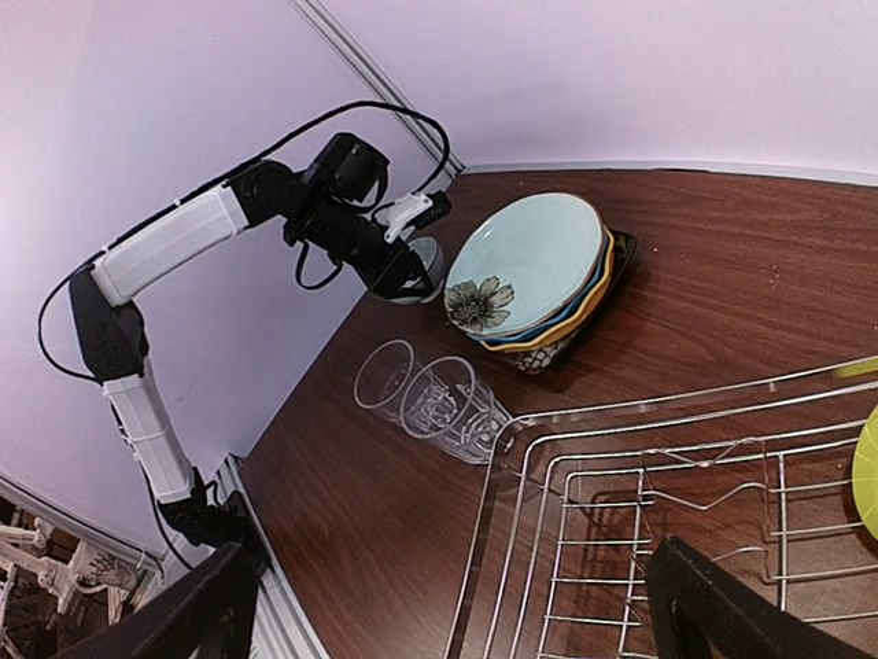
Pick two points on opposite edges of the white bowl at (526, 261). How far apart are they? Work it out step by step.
Real size ~ 19.2 cm
Edge pixels: (460, 327), (586, 202)
Size in pixels = sqrt((586 - 460)**2 + (327 - 202)**2) = 177 px
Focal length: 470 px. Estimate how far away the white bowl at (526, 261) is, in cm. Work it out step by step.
Depth = focal length * real size / size in pixels = 470 * 19.2 / 177 = 51.0 cm
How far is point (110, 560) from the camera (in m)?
0.71
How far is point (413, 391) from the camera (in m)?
0.45
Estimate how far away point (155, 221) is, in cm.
40.9
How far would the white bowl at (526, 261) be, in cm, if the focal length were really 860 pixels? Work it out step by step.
Depth = focal length * real size / size in pixels = 860 * 19.2 / 177 = 93.3 cm
